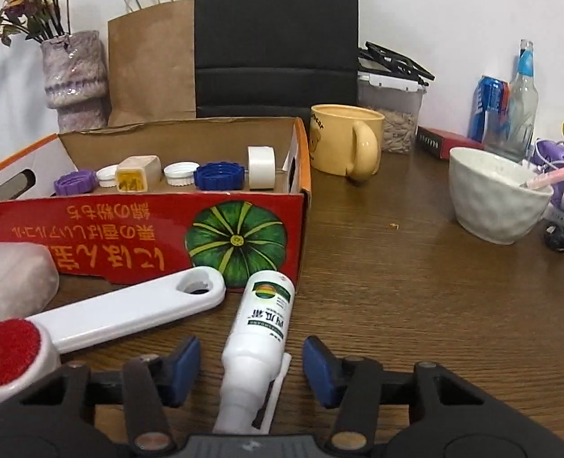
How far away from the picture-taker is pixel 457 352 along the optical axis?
17.2 centimetres

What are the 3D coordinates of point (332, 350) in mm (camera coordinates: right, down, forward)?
(29, 66, 174)

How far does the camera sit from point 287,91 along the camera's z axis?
0.486m

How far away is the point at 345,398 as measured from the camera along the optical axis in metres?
0.072

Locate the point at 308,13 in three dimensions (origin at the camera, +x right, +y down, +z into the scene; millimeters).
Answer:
(47, -323, 424)

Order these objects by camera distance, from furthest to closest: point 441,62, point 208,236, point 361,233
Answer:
point 441,62 > point 361,233 > point 208,236

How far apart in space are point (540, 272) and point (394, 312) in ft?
0.599

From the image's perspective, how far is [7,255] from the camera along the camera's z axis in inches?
6.74

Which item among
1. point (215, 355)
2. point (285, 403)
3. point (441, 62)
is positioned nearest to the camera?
point (285, 403)

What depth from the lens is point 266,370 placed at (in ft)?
0.448

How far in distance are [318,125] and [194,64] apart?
27.2cm

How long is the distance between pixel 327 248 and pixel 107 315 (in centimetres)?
17.0

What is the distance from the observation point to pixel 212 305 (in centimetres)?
18.0

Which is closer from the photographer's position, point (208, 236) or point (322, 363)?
point (322, 363)

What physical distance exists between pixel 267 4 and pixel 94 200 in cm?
42.1

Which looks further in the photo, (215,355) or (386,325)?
(386,325)

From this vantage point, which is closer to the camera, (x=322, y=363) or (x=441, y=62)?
(x=322, y=363)

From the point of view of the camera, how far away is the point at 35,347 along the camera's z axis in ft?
0.410

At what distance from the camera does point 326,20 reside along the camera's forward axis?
0.426m

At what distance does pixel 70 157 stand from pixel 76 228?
0.285 meters

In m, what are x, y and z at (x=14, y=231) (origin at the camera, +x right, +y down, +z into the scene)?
(-0.196, -0.004, 0.189)

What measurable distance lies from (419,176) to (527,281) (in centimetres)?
23.0

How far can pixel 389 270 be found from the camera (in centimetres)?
24.2
